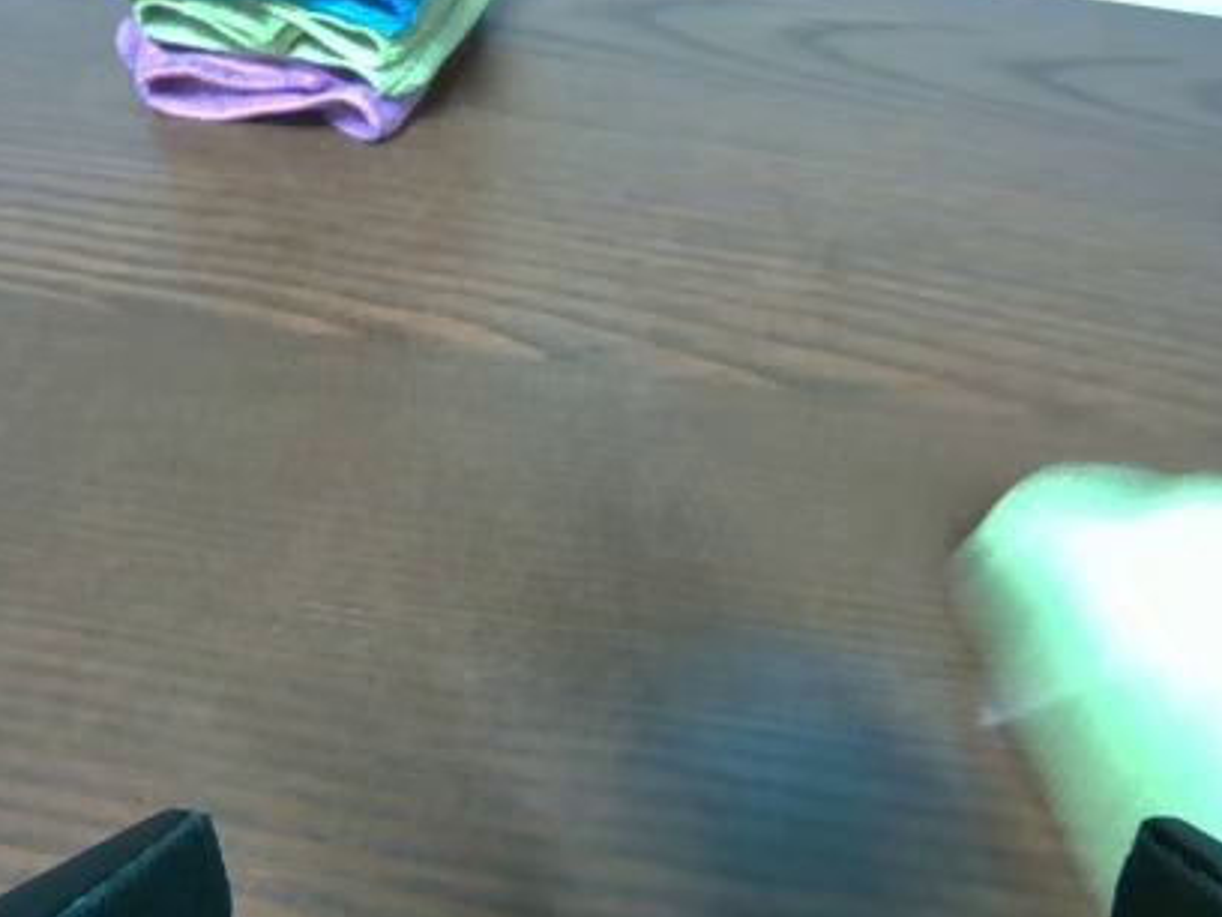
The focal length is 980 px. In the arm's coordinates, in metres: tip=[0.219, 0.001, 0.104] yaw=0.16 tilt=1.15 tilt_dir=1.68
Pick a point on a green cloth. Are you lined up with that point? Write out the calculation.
Green cloth: pixel (232, 25)
Where the gripper would land if it went straight down: below the picture
Gap right in the picture ≈ -0.146 m
Gap up in the picture ≈ 0.316 m
Picture right, in the arm's axes = (cos(yaw), sin(yaw)) = (cos(0.16), sin(0.16)) = (0.987, 0.159)
Picture up, in the arm's axes = (-sin(yaw), cos(yaw)) = (-0.159, 0.987)
Move = gap right × picture right + gap up × picture up = -0.146 × (0.987, 0.159) + 0.316 × (-0.159, 0.987) = (-0.194, 0.289) m
Target = tip + move = (0.219, 0.001) + (-0.194, 0.289) = (0.025, 0.290) m
Length of the move = √((-0.194)² + 0.289²) = 0.348 m
Lined up (within 0.02 m)? 0.348 ≥ 0.02, so no
